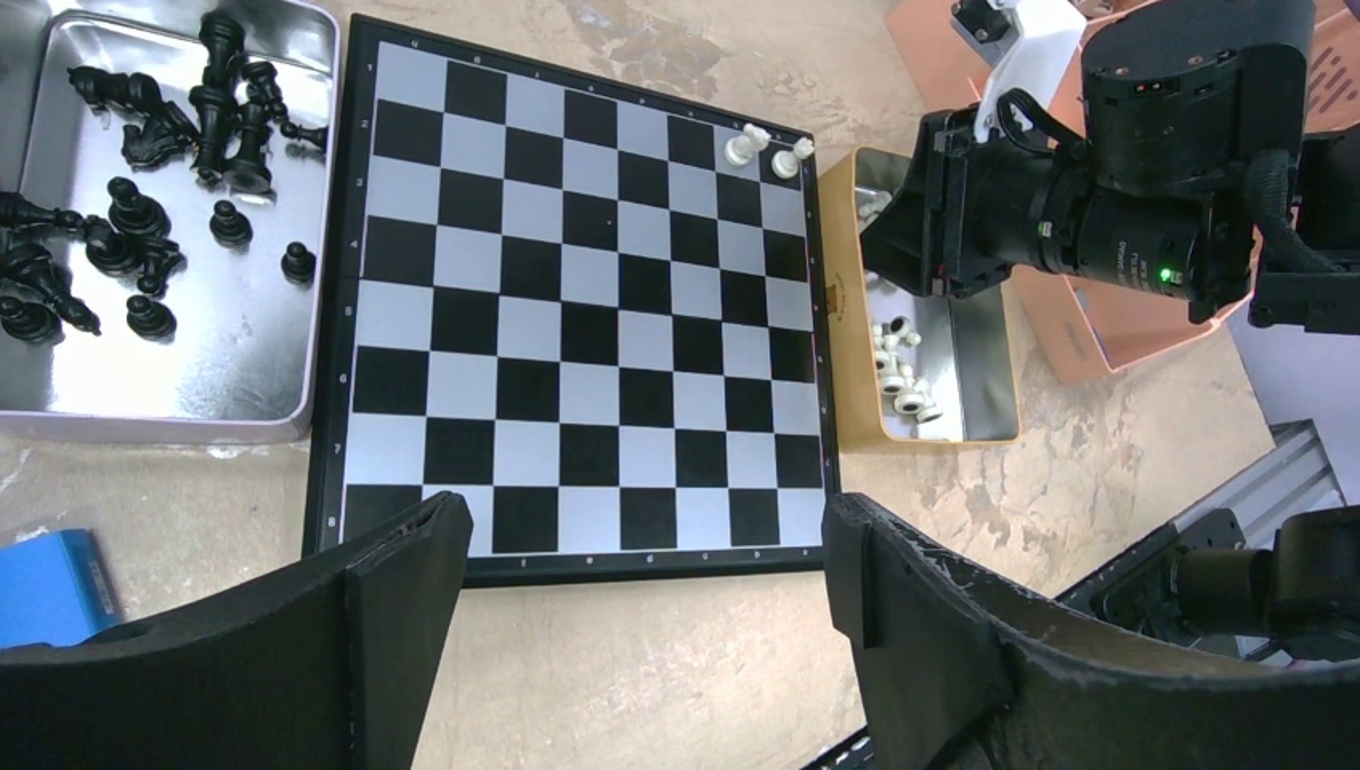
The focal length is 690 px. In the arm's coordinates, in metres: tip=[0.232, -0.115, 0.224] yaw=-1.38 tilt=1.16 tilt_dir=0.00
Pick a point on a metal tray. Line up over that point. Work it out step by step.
Metal tray: pixel (214, 385)
Where the gripper would land: (496, 553)
Gap right in the image: about -0.125 m
Gap up in the image: about 0.067 m
Image right, in the arm's axes = (cos(yaw), sin(yaw)) = (cos(-1.38), sin(-1.38)) = (0.190, -0.982)
Image up, in the arm's axes = (-sin(yaw), cos(yaw)) = (0.982, 0.190)
Move = gap right * image right + gap up * image up = -0.125 * (0.190, -0.982) + 0.067 * (0.982, 0.190) = (0.042, 0.135) m
New position = tip + move = (0.232, -0.115) + (0.042, 0.135) = (0.274, 0.020) m
Distance to move = sqrt(0.042^2 + 0.135^2) = 0.141 m
Lined up to begin with (within 0.02 m)? 0.141 >= 0.02, so no
